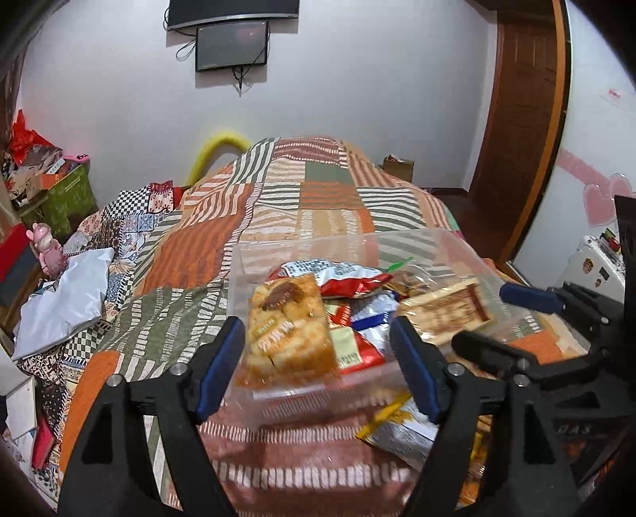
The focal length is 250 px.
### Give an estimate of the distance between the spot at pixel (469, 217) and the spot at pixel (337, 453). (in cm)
roughly 219.4 centimetres

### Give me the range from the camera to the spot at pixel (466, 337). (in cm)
roughly 11.2 centimetres

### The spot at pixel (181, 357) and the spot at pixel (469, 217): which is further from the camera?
the spot at pixel (469, 217)

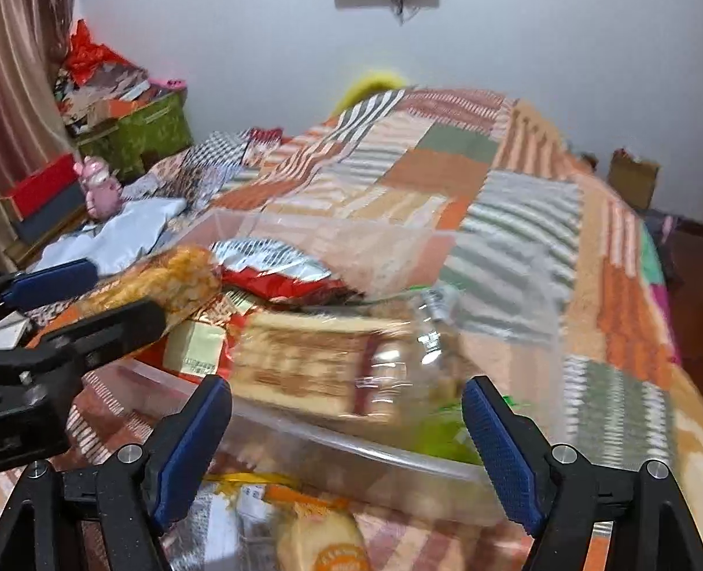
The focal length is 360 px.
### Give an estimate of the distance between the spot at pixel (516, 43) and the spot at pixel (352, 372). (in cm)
roughly 150.6 centimetres

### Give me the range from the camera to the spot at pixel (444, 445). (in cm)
roughly 14.1 centimetres

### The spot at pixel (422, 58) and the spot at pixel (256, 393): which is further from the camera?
the spot at pixel (422, 58)

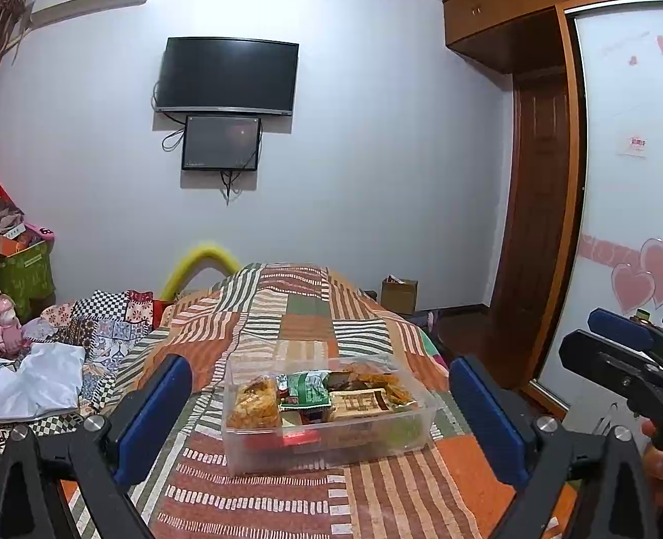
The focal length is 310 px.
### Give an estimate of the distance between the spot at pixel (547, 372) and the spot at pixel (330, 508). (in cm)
roughly 147.7 centimetres

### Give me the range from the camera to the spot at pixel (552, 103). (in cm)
roughly 158.6 centimetres

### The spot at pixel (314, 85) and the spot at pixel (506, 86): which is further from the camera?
the spot at pixel (506, 86)

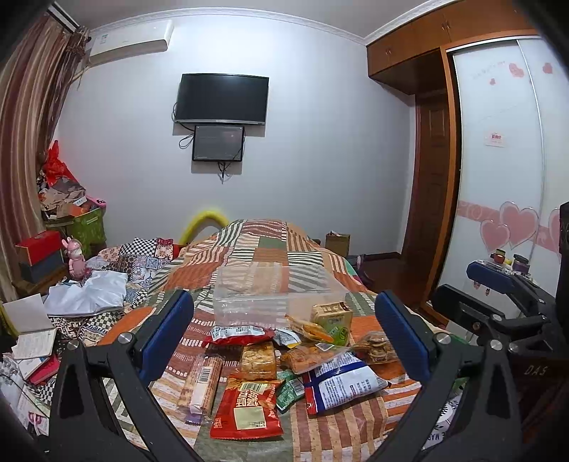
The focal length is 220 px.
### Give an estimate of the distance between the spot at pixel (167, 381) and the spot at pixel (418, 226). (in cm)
roughly 250.6 centimetres

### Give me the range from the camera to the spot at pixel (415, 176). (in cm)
roughly 212.0 centimetres

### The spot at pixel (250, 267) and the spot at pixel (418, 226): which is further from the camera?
the spot at pixel (418, 226)

